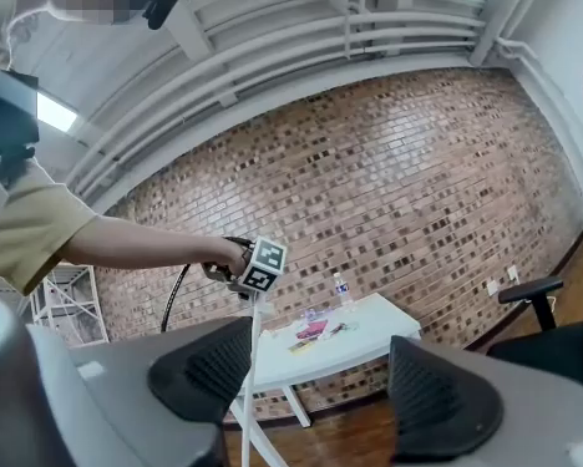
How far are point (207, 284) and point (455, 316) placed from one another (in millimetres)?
1732

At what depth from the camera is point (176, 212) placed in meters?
1.452

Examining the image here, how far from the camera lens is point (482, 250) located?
0.929m

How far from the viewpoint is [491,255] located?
35.67 inches

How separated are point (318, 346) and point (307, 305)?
1.534ft

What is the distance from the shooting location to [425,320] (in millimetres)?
969

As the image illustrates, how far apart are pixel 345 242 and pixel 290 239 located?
35.2cm

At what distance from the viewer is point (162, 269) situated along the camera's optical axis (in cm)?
140.8

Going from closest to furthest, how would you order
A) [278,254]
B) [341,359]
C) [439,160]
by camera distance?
[278,254] < [341,359] < [439,160]

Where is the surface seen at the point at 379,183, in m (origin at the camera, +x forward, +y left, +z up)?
(1.151, -0.582, 0.336)

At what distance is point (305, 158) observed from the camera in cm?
128.1

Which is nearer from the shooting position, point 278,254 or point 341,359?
point 278,254

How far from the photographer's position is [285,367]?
60.2 centimetres

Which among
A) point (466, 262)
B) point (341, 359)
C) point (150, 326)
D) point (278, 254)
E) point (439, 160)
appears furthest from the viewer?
point (150, 326)

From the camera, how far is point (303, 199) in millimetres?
1242

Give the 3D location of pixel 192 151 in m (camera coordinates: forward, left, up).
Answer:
(1.516, 0.884, 0.712)

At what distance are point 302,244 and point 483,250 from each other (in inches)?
51.19

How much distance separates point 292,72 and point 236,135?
0.756m

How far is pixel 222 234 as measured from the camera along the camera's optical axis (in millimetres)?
1330

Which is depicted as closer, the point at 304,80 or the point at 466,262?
the point at 466,262

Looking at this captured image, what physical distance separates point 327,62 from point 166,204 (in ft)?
6.193

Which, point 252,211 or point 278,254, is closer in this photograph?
point 278,254

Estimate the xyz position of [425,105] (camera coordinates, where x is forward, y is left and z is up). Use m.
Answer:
(1.150, -1.089, 1.085)
